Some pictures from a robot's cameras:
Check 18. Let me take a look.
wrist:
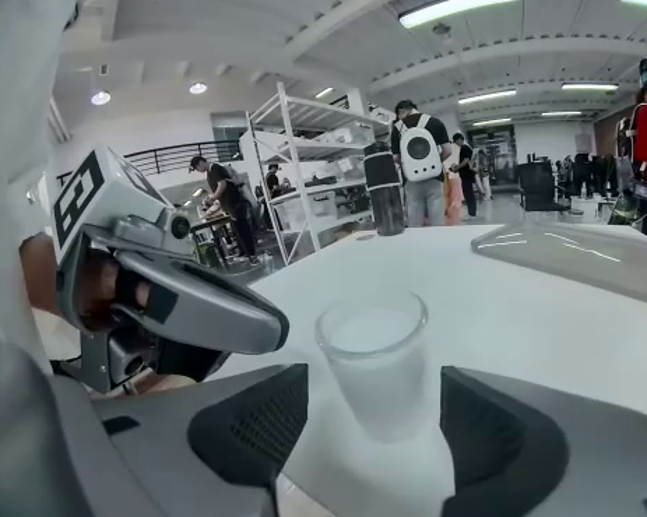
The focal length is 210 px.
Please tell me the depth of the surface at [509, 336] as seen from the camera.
Around 139 millimetres.

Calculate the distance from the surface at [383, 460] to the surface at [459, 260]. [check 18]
approx 318 millimetres

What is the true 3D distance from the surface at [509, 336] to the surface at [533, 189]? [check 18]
They're about 3138 millimetres apart.

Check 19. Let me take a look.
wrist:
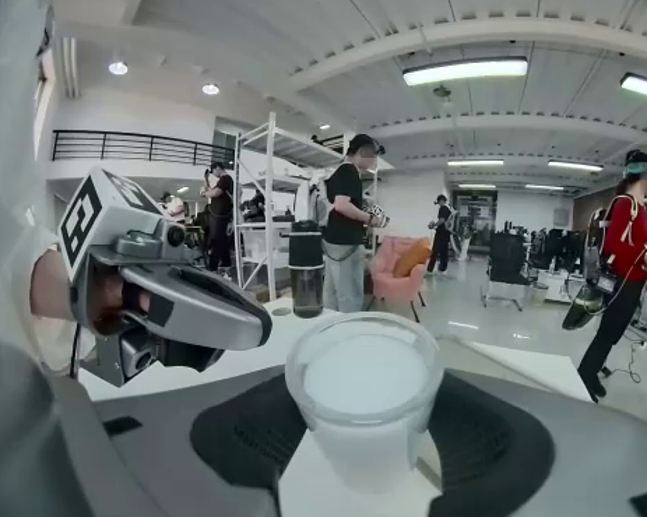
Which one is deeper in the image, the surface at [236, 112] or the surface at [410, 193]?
The surface at [236, 112] is deeper.

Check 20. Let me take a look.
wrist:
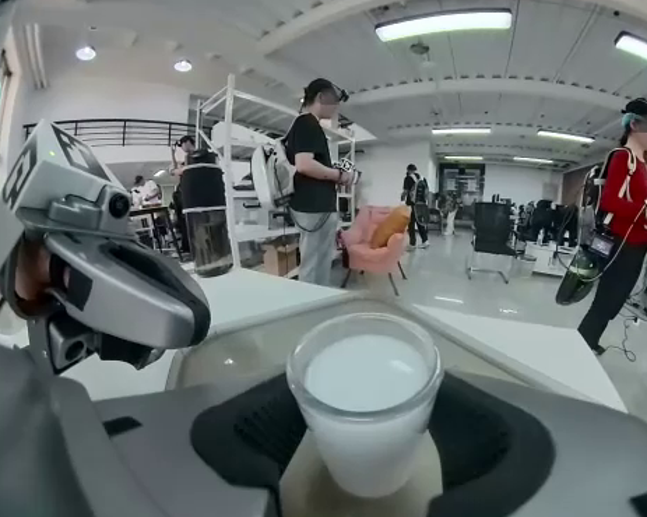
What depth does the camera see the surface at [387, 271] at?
About 2078 millimetres from the camera.

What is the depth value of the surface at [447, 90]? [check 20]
Around 2431 millimetres.

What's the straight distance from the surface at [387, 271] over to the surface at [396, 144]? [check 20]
My estimate is 4172 millimetres.

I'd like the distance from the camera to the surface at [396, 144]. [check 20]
It's 4733 millimetres away.

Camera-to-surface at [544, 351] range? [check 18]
It's roughly 106 millimetres from the lens.

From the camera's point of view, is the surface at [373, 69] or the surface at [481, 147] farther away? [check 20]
That would be the surface at [481, 147].

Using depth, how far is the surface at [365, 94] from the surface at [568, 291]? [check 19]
roughly 4340 millimetres

